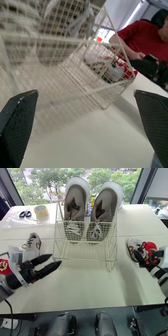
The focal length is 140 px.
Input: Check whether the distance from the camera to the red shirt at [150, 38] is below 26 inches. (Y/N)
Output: N.
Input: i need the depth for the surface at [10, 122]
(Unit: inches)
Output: Looks like 2.3 inches.
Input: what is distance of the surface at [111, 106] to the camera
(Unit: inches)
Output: Looks like 14.0 inches.
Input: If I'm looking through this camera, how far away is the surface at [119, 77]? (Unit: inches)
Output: Maybe 16.6 inches.
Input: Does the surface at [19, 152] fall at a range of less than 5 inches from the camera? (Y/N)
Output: Y.
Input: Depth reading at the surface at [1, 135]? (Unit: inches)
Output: It's roughly 2.1 inches from the lens.
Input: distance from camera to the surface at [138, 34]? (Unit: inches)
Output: It's 44.4 inches away.
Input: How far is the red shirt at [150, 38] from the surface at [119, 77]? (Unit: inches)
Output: It comes to 33.4 inches.
